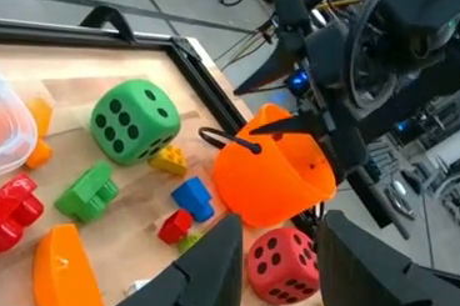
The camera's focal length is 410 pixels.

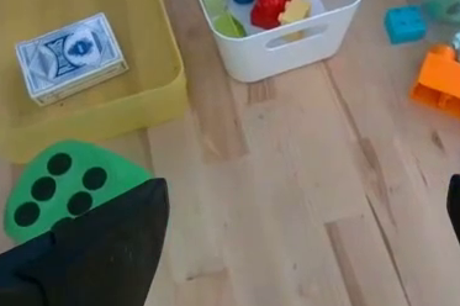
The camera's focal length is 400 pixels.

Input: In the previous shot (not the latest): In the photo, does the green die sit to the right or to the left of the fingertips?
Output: Left
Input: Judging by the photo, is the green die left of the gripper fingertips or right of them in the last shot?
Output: Left
